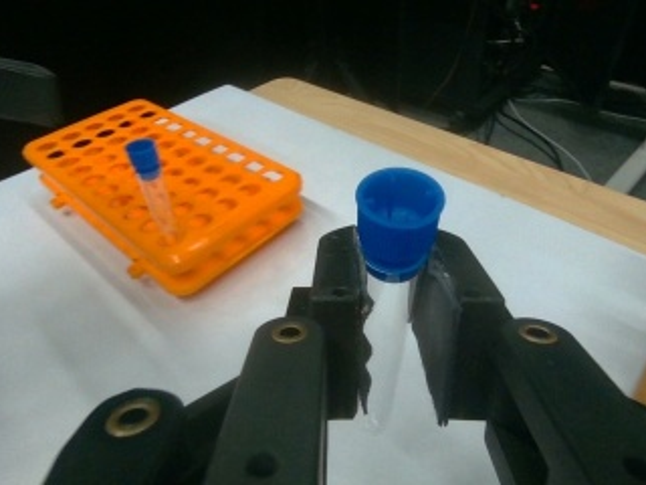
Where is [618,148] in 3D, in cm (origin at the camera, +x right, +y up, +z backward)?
(105.5, 33.5, -150.5)

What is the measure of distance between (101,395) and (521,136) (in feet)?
5.52

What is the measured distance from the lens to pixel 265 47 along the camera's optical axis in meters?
1.47

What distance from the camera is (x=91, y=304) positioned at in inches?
12.66

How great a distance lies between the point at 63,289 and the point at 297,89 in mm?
403

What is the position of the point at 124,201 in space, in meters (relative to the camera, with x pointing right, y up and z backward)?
(-0.149, 0.031, -0.337)

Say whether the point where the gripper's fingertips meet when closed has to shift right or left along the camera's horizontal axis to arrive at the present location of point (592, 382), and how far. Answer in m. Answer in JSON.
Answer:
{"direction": "right", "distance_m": 0.021}

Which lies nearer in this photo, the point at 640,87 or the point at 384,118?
the point at 384,118

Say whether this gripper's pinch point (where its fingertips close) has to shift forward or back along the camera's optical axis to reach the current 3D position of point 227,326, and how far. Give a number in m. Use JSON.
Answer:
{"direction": "forward", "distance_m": 0.184}

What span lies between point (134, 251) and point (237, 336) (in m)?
0.11

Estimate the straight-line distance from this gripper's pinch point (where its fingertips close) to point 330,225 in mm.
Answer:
252

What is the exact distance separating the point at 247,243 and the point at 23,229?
0.711 ft

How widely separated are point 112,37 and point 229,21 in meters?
0.40

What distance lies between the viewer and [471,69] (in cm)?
145.0

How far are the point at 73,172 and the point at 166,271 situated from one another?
0.15 m

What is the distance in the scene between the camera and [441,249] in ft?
0.28

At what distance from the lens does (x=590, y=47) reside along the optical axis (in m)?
1.44

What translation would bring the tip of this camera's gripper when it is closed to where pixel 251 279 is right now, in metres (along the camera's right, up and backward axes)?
(-0.067, -0.021, -0.214)

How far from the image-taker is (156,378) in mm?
271

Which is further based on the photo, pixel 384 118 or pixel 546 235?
pixel 384 118

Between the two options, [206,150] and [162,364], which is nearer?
[162,364]

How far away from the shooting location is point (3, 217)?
41.0 centimetres

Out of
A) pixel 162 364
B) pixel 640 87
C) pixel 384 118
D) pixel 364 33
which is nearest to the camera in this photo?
pixel 162 364

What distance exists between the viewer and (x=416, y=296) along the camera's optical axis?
0.298 feet

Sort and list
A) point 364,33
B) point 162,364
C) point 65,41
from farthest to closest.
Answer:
1. point 364,33
2. point 65,41
3. point 162,364

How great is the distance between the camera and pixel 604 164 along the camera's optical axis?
144.2 centimetres

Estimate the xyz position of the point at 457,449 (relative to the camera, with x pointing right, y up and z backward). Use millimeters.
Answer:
(70, -107, -223)
